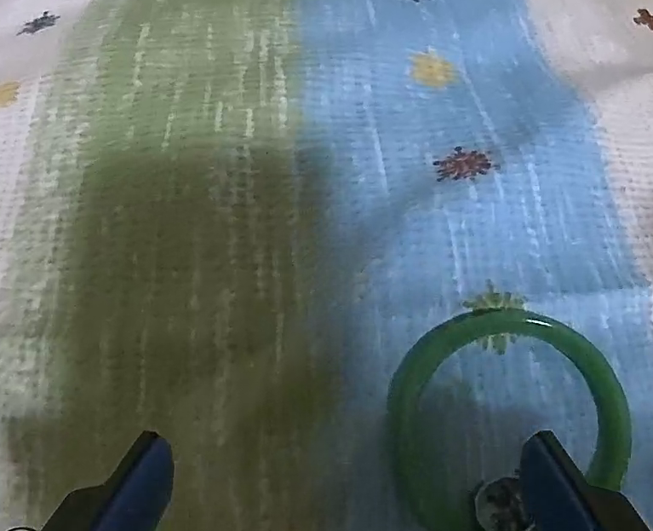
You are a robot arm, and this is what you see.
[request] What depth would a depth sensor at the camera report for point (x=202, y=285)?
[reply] Approximately 157 mm.
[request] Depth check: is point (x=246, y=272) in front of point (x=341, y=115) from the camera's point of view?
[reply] Yes.
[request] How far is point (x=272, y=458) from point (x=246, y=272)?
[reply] Approximately 57 mm.
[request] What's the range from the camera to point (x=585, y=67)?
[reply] Approximately 210 mm.
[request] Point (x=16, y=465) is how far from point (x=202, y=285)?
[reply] Approximately 80 mm.
